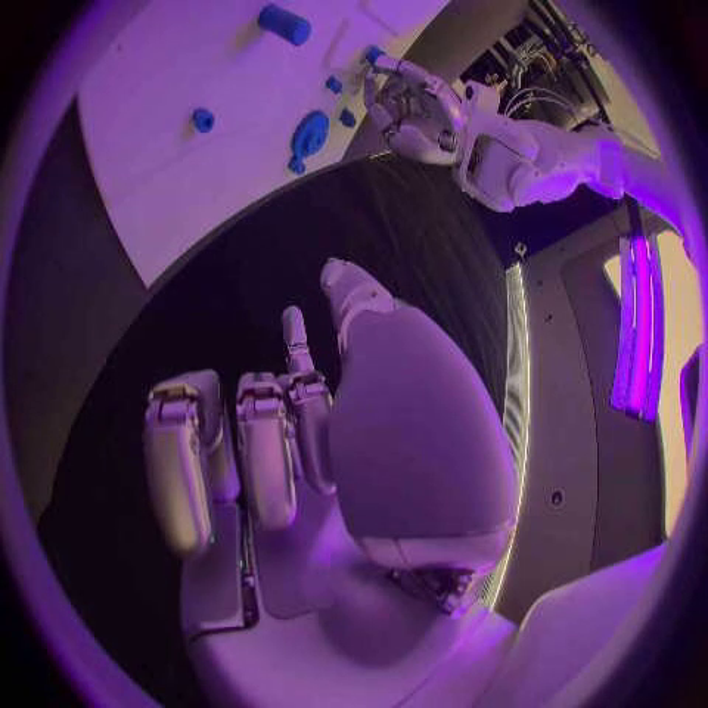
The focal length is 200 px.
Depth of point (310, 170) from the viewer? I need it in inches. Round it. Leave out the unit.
12
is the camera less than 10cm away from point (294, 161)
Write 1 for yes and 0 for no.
0
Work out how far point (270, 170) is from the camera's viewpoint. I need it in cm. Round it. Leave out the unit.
22
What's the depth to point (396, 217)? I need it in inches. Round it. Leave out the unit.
39
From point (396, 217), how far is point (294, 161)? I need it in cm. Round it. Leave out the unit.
92
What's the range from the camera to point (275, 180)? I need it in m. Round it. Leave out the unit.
0.25
